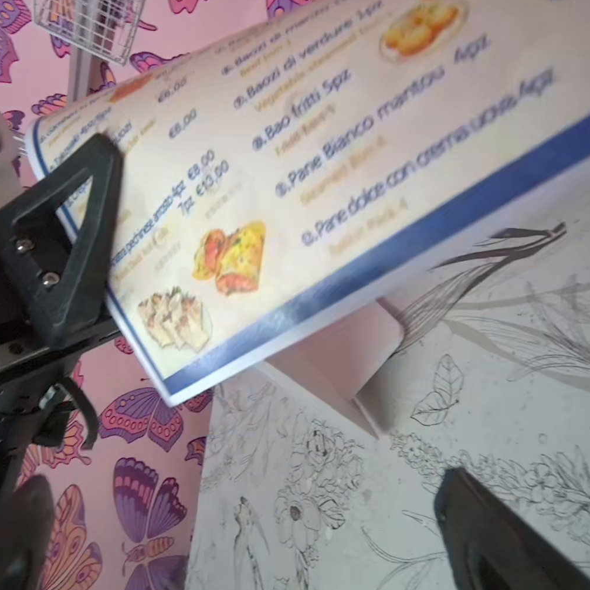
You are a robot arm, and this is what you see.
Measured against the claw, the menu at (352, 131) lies right.
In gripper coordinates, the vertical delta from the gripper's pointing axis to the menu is 6.8 centimeters up.
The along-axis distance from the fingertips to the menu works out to 7.6 centimeters.
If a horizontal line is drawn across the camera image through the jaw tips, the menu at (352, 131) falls above it.
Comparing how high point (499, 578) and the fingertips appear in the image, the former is lower.
